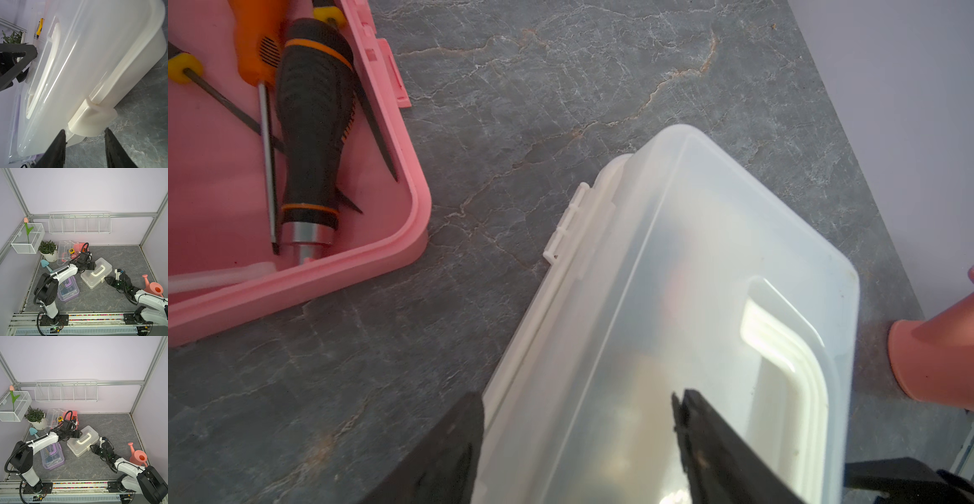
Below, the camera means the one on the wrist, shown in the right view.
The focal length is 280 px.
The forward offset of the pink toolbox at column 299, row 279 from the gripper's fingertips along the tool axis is 35 mm.
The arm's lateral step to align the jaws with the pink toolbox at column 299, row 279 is 112 mm left.
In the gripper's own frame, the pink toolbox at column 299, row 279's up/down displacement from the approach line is 25 mm up.
